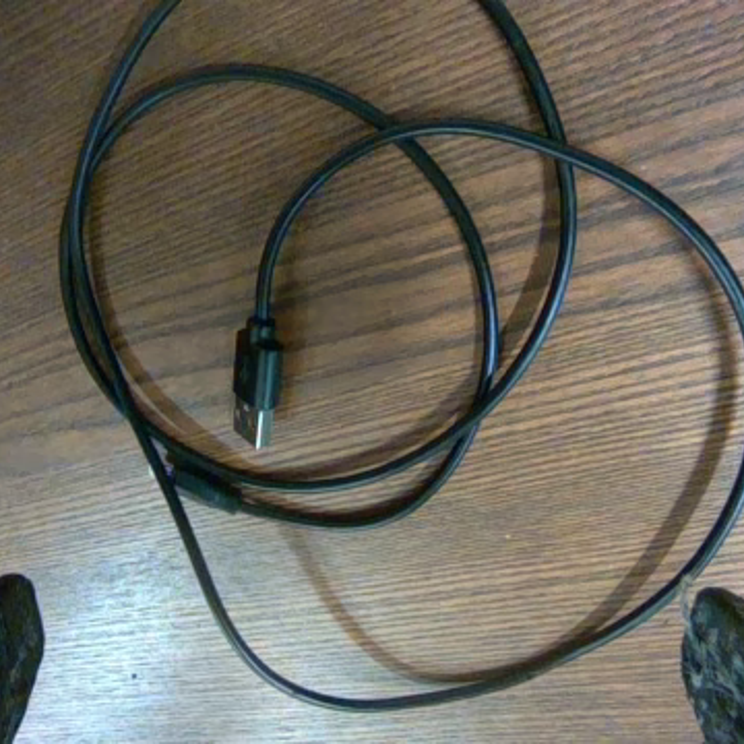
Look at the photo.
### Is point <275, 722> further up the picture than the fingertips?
no

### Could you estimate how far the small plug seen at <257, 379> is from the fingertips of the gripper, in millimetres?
87mm

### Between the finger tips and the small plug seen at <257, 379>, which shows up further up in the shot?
the small plug seen at <257, 379>

